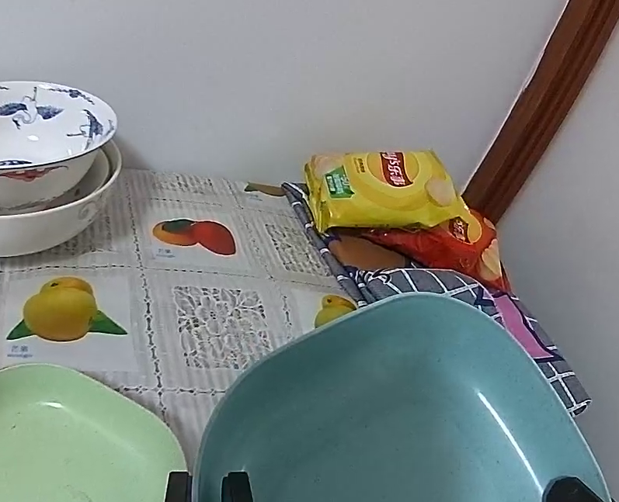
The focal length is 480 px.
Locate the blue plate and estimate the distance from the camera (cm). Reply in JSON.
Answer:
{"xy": [400, 448], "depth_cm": 15.3}

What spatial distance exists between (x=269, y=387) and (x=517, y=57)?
695 millimetres

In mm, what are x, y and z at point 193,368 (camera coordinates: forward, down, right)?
(330, 85, -83)

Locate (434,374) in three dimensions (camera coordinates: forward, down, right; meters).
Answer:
(0.171, 0.044, 0.048)

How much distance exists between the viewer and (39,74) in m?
0.405

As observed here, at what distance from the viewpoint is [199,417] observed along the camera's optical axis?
0.300 metres

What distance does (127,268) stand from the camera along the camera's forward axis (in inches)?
14.86

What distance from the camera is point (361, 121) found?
2.020 feet

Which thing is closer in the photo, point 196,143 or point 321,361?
point 321,361

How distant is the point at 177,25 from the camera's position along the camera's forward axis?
442 mm

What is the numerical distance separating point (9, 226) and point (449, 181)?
44.9cm

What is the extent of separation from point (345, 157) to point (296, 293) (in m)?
0.193

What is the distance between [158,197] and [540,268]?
22.22 inches

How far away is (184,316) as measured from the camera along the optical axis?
0.364 meters

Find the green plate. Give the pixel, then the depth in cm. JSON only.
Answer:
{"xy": [27, 479], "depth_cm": 20.9}

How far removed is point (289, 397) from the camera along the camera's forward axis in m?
0.136

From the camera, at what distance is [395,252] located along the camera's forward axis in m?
0.581

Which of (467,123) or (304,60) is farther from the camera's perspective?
(467,123)

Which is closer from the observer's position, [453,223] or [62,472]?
[62,472]
